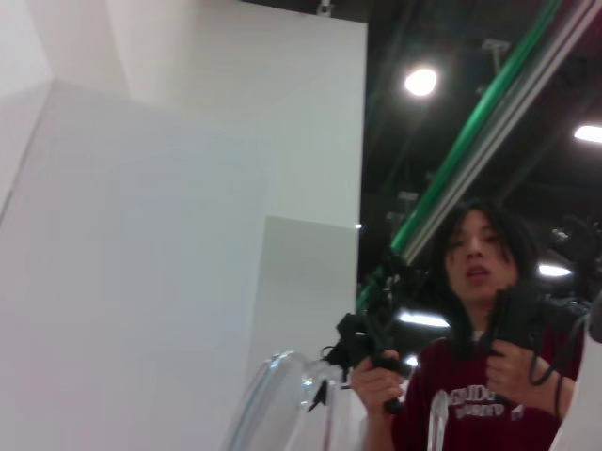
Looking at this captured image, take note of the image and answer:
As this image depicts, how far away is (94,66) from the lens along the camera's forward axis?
1228mm

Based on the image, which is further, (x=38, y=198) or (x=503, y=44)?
(x=503, y=44)

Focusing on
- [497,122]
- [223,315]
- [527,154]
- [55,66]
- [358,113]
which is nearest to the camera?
[223,315]

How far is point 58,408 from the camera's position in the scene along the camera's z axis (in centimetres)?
77.0

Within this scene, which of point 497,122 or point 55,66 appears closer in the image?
point 55,66

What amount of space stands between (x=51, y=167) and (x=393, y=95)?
354.7 cm

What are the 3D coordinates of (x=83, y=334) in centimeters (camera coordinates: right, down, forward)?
(-29.9, 15.1, 81.6)

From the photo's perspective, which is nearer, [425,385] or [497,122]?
[425,385]

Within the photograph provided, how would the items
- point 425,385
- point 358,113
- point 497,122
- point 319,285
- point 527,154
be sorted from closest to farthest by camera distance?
point 425,385
point 319,285
point 358,113
point 497,122
point 527,154

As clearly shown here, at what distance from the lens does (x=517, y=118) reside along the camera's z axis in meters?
3.346

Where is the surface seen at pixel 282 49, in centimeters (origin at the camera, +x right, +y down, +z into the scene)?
(-5.2, -76.4, 245.2)

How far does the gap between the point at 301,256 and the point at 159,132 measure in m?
1.105

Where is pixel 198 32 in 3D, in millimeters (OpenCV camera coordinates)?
(-401, -821, 2414)

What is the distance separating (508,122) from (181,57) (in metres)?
2.082

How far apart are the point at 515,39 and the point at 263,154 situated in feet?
10.410

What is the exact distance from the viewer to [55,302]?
2.711 ft

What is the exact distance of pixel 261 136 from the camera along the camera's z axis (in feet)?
7.311

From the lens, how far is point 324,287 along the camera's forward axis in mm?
1984

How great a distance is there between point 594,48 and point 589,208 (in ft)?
6.320

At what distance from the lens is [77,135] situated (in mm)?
940

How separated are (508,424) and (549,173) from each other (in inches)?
168.39

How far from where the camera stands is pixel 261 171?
99.5 centimetres

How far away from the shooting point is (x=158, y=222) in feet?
2.994
